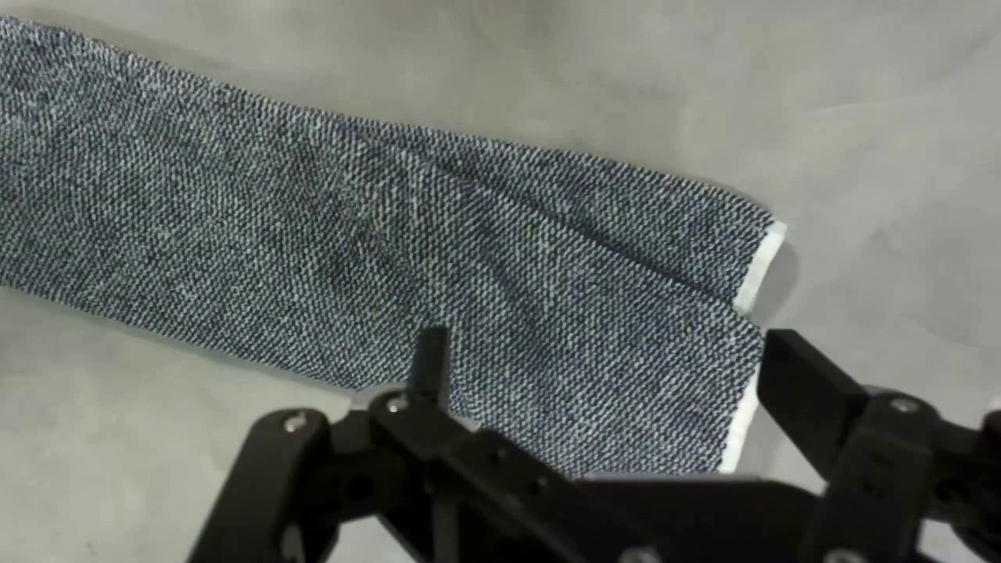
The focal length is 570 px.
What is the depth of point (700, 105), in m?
0.284
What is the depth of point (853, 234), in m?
0.289
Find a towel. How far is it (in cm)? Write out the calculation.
Location: (276, 229)
Endpoints: (336, 385), (398, 124)
Span in the image = √((398 - 336)² + (385 - 124)²) = 268 px
Real span ≈ 13.7 cm
Depth = focal length · real span / span in the image = 570 · 13.7 / 268 = 29.1 cm
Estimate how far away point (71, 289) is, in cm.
29.9
